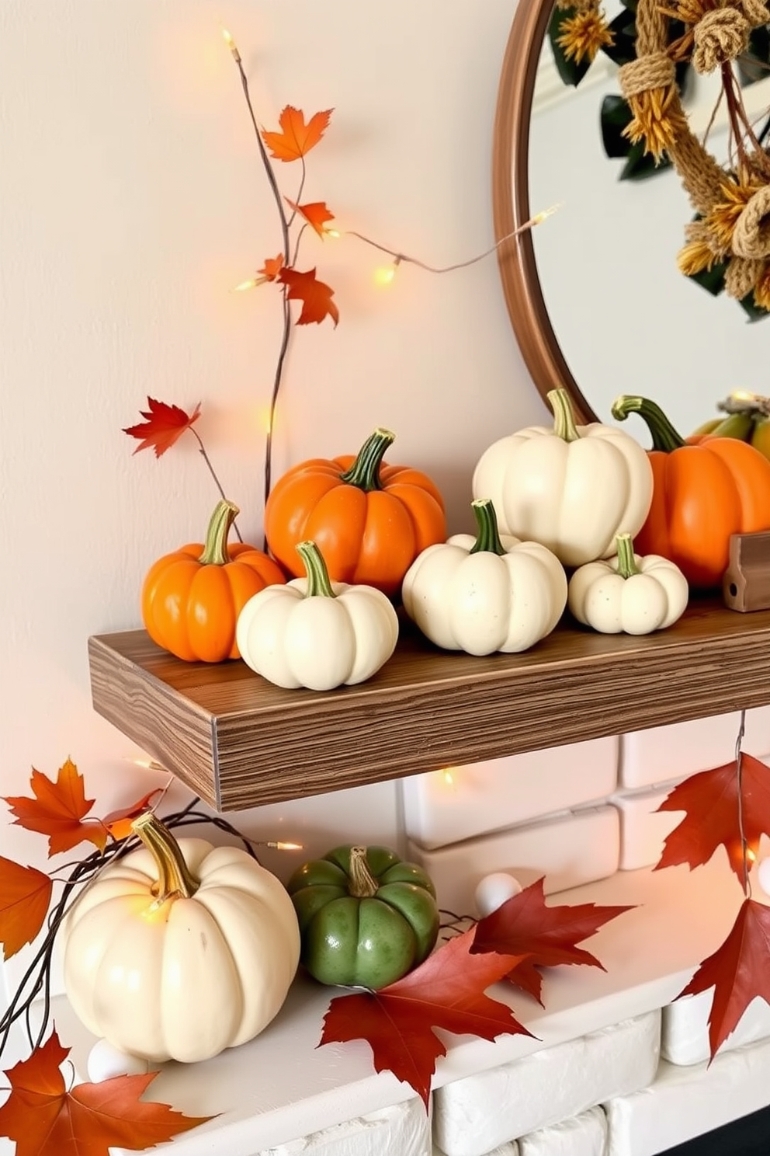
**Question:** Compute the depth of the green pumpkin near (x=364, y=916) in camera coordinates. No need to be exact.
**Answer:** 47 inches

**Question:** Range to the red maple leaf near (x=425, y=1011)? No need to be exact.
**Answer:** 45 inches

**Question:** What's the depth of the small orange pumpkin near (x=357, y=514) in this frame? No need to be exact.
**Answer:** 44 inches

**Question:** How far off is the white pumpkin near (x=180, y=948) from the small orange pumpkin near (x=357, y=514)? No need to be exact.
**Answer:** 13 inches

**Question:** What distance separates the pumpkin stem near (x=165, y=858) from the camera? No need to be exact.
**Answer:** 44 inches

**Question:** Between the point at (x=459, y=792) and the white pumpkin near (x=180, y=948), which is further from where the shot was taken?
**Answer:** the point at (x=459, y=792)

